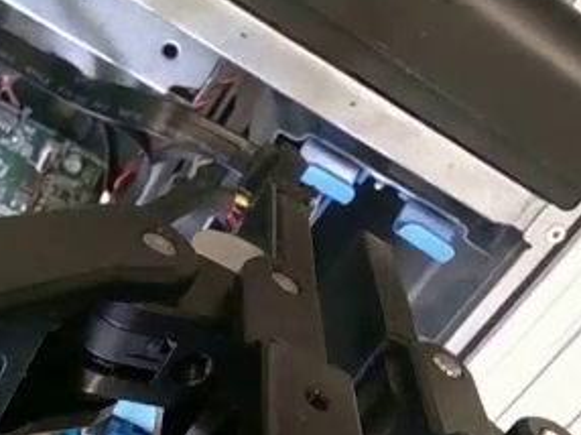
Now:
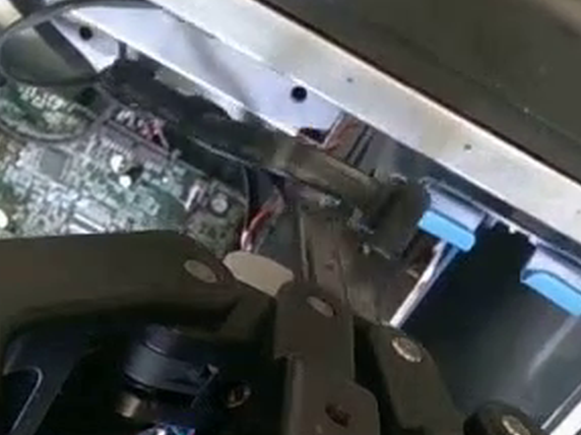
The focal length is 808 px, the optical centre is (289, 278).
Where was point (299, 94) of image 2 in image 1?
[170, 51]
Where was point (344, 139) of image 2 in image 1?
[209, 98]
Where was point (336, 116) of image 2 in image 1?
[208, 75]
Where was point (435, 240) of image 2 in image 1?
[315, 194]
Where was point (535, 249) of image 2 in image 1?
[405, 202]
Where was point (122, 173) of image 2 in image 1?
out of view
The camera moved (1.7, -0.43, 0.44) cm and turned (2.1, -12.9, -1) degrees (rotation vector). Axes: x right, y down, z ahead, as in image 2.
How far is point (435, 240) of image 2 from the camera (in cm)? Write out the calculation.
Same point in image 1: (315, 194)
Lens distortion: small
Corrected for the turn = (315, 194) rotated by (-2.1, 12.9, 1) degrees = (503, 224)
Shift in x = 503 - 435 = 68 px
Pixels from centre = 503 - 289 = 214 px
Depth = (focal length * move right - pixels from centre * move ahead) / shift = (808 * 1.7 - 214 * 0.44) / 68 = (1373.6 - 94.16) / 68 = 1279.44 / 68 = 18.8 cm
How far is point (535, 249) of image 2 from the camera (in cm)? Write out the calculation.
Same point in image 1: (405, 202)
Lens distortion: small
Corrected for the turn = (405, 202) rotated by (-2.1, 12.9, 1) degrees = (601, 232)
Shift in x = 601 - 535 = 66 px
Pixels from centre = 601 - 289 = 312 px
Depth = (focal length * move right - pixels from centre * move ahead) / shift = (808 * 1.7 - 312 * 0.44) / 66 = (1373.6 - 137.28) / 66 = 1236.32 / 66 = 18.7 cm
